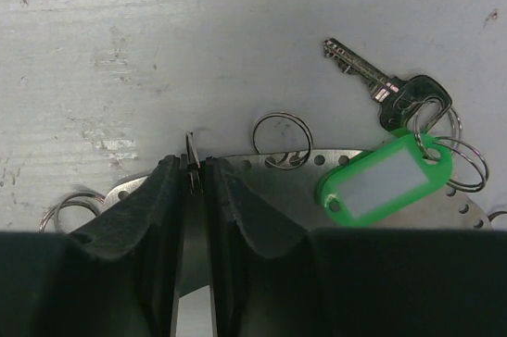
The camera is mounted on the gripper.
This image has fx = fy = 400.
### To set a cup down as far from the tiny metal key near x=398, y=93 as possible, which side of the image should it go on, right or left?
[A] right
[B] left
B

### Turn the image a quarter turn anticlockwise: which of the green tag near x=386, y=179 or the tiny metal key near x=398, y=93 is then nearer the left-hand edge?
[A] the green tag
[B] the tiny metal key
B

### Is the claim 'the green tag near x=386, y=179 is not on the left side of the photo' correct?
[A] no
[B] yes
B

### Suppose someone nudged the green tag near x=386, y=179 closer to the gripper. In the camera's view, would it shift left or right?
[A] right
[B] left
B

